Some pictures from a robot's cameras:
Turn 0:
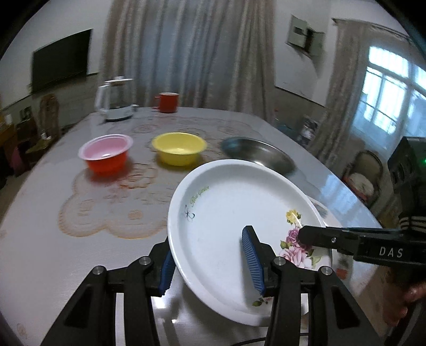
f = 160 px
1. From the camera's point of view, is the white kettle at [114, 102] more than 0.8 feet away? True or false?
true
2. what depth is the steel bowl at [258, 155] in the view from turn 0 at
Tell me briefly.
1.3 feet.
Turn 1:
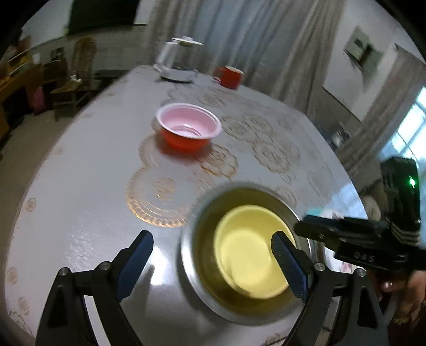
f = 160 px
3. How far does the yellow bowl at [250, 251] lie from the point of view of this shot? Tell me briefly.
About 0.7 feet.
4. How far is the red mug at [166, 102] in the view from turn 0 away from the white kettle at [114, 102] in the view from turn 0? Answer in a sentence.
The distance is about 0.8 feet.
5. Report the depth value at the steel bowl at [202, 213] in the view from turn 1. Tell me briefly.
About 0.6 feet from the camera.
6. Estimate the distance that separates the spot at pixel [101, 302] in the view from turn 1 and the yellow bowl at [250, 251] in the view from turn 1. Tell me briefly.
roughly 0.6 feet
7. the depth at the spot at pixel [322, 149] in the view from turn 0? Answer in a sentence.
I'd estimate 6.7 feet.
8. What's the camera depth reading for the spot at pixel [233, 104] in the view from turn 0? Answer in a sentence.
Its depth is about 5.8 feet.
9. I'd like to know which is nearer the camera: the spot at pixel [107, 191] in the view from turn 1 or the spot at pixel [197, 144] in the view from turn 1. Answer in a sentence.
The spot at pixel [107, 191] in the view from turn 1 is closer.
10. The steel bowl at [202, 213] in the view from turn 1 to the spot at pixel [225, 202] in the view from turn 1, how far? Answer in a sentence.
They're about 0.1 feet apart.
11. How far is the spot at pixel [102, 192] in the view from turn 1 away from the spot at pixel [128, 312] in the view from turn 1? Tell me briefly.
~0.5 feet
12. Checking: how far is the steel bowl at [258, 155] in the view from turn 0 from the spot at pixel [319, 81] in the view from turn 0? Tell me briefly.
About 9.5 feet apart.
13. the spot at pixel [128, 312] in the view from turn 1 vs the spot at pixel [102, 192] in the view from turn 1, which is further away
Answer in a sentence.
The spot at pixel [102, 192] in the view from turn 1 is the farther one.
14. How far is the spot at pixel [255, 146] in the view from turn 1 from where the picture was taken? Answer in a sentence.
I'd say 1.3 feet.
